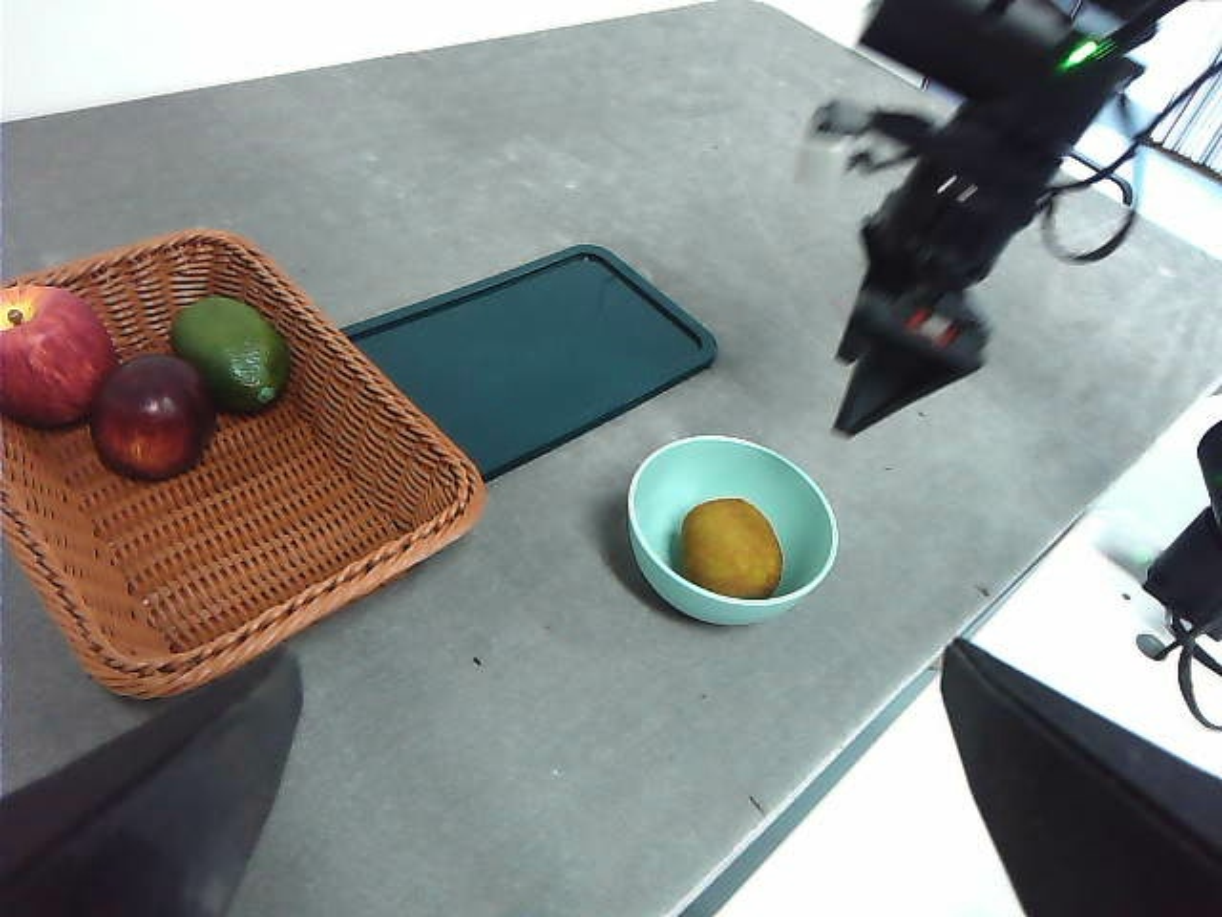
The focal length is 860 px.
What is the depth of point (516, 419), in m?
0.577
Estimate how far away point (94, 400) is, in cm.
46.1
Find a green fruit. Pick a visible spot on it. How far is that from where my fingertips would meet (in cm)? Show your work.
Where the fingertips would meet: pixel (632, 667), depth: about 12.3 cm
Green fruit: pixel (235, 348), depth: about 49.6 cm
Ahead = object depth - fingertip depth = 49.6 - 12.3 = 37.3 cm
Right of the fingertips: about -22.3 cm
Down from the fingertips: about -9.3 cm
Distance = sqrt(ahead^2 + right^2 + down^2) = sqrt(37.3^2 + (-22.3)^2 + (-9.3)^2) = 44.4 cm
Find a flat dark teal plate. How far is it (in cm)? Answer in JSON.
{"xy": [537, 348], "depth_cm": 63.0}
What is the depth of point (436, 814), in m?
0.399
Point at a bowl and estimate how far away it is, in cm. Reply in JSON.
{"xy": [659, 545], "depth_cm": 51.4}
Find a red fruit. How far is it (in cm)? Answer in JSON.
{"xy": [48, 348], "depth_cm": 45.4}
